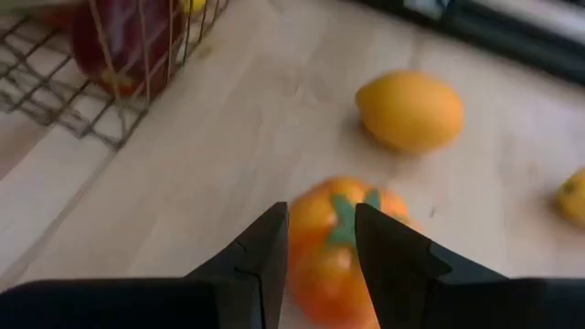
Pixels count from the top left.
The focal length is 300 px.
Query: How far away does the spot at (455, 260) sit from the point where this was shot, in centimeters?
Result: 6.6 cm
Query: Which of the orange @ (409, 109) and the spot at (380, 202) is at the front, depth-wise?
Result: the spot at (380, 202)
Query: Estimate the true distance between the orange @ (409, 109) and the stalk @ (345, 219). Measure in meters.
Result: 0.108 m
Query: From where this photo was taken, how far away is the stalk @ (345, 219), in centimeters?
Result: 13.9 cm
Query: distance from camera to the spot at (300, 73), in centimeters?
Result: 26.8 cm
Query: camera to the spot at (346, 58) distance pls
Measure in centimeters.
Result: 29.1 cm
